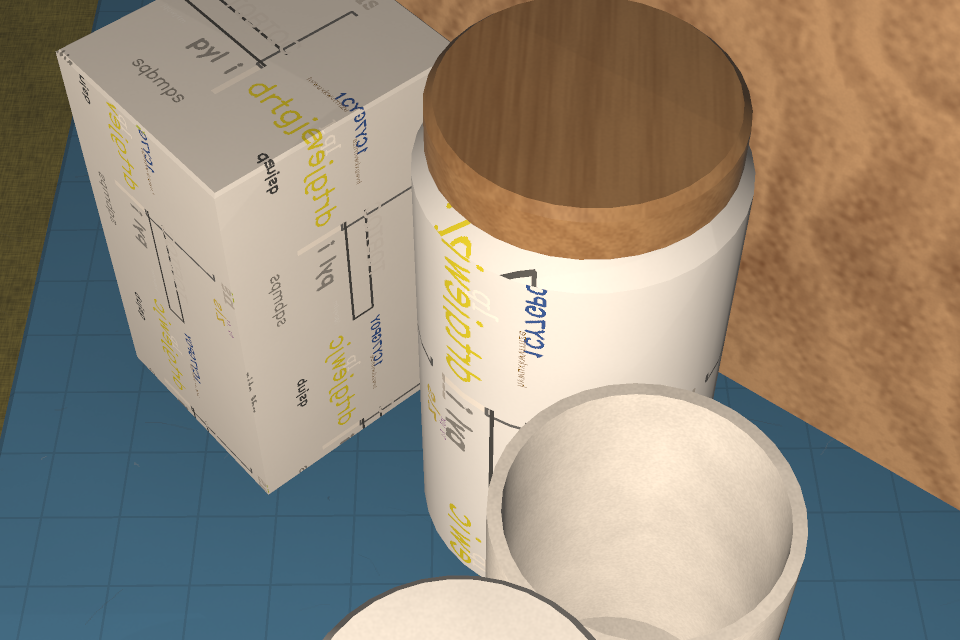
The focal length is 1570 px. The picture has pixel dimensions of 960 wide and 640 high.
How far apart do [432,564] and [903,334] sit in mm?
141

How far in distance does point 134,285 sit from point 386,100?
107mm

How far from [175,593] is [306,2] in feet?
0.530

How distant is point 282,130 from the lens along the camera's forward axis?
0.364m

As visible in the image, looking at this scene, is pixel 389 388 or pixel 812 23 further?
pixel 389 388

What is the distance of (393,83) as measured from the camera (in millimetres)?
374

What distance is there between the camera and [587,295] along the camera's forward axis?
0.321 m

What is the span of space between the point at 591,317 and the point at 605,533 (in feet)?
0.256

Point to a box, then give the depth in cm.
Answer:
(262, 209), 36.5 cm

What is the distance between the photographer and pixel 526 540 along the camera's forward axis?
36.6 centimetres

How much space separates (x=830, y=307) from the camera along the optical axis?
0.423 metres

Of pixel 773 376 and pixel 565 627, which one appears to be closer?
pixel 565 627

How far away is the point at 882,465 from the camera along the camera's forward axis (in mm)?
452

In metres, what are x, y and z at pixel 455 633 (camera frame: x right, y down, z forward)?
(-0.004, 0.057, 0.286)

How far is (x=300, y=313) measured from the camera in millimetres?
401

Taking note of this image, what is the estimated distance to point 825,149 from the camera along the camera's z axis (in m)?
0.387

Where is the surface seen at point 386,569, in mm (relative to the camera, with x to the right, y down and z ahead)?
(-26, 68, 430)

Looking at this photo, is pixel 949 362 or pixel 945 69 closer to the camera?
pixel 945 69
